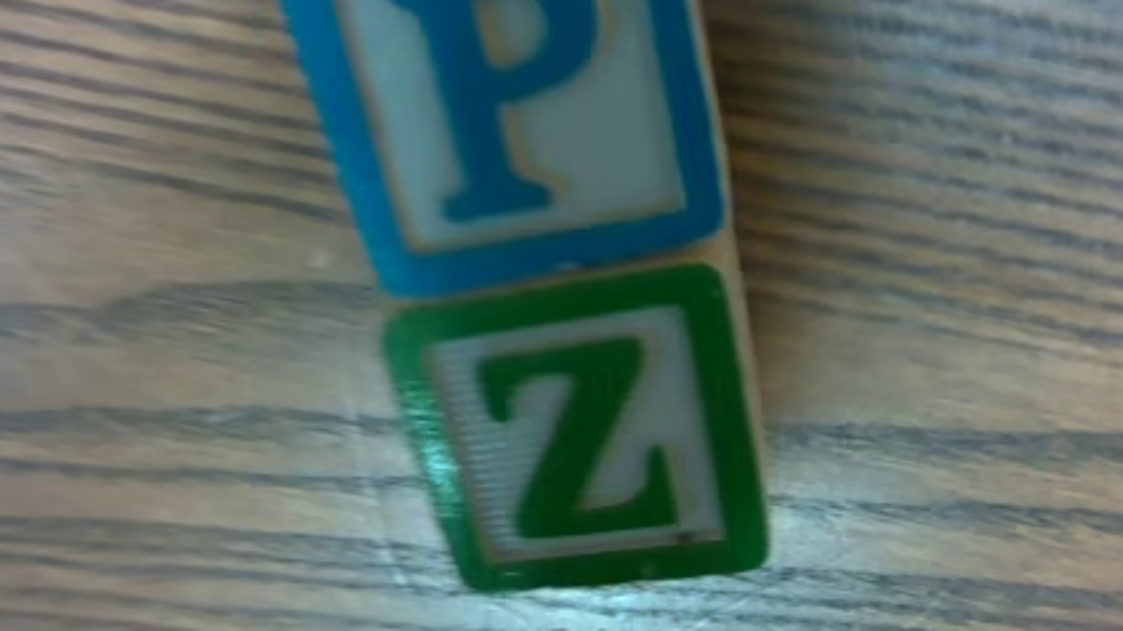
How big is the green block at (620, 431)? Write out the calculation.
Real span ≈ 3.0 cm
Edges: (421, 465), (749, 410)
Apparent span = √((749 − 421)² + (465 − 410)²) = 333 px
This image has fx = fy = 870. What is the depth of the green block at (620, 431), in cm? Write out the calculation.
Depth = focal length × real span ÷ apparent span = 870 × 3.0 ÷ 333 = 7.8 cm
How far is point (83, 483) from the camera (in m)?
0.125
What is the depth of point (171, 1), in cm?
9.5
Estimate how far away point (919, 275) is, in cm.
9.6
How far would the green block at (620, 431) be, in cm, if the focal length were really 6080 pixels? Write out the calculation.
Depth = focal length × real span ÷ apparent span = 6080 × 3.0 ÷ 333 = 54.8 cm
